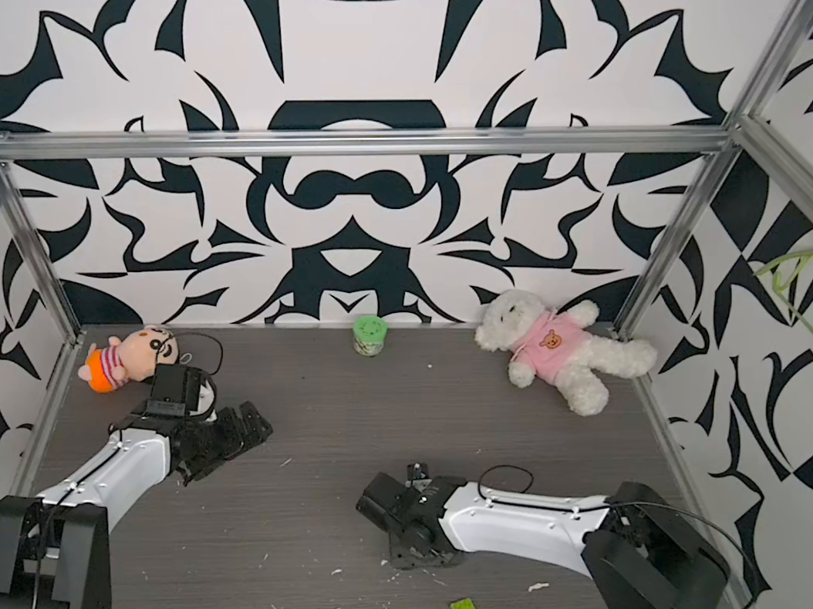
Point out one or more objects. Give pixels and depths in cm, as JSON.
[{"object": "white teddy bear pink shirt", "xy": [554, 348], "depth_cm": 108.7}, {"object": "green lidded plastic jar", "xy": [369, 330], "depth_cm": 115.5}]
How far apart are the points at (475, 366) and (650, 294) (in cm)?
38.2
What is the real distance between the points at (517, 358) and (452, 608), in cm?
50.4
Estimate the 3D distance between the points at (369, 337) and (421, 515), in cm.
55.2
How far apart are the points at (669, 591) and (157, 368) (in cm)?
59.6
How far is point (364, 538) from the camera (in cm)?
92.8
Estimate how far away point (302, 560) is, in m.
0.91
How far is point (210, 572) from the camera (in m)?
0.90
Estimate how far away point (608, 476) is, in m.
1.02
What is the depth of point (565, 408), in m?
1.04
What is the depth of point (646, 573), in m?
0.48
